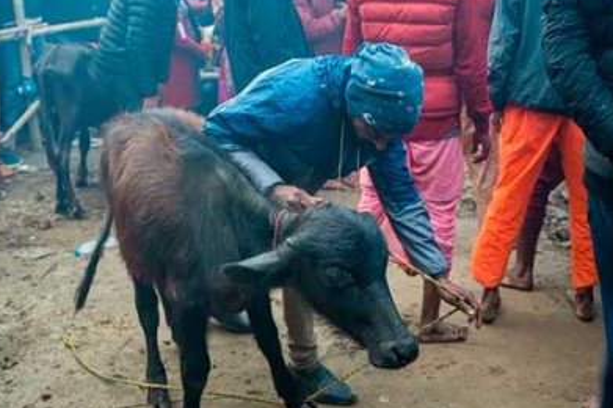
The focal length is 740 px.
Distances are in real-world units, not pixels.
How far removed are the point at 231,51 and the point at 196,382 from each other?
3.06 metres

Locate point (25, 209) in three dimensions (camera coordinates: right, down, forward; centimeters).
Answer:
(-260, 5, 677)

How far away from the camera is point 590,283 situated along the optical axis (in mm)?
4553

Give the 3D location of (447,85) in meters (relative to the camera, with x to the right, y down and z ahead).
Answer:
(0.80, -0.68, 4.25)

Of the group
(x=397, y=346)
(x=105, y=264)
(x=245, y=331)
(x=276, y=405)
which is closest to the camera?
(x=397, y=346)

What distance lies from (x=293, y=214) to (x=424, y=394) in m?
1.49

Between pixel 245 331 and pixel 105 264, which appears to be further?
pixel 105 264

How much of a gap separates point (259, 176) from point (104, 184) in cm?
122

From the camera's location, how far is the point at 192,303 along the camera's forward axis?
10.6ft

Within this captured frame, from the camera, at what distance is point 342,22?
276 inches

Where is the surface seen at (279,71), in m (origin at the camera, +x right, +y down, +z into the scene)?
(-0.12, -0.61, 3.37)

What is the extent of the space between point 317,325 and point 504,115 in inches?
68.0

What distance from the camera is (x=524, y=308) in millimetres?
4918

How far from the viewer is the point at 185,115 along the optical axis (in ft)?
12.8

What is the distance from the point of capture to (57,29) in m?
8.51

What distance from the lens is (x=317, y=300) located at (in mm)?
2971

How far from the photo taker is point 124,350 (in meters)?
4.42

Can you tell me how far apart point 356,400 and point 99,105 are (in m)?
4.18

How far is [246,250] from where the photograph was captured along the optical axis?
3.27m

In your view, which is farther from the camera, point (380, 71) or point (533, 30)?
point (533, 30)

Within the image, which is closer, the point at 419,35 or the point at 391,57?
the point at 391,57

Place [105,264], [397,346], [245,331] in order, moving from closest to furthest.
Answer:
[397,346], [245,331], [105,264]

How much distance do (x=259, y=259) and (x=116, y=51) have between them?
4.32m
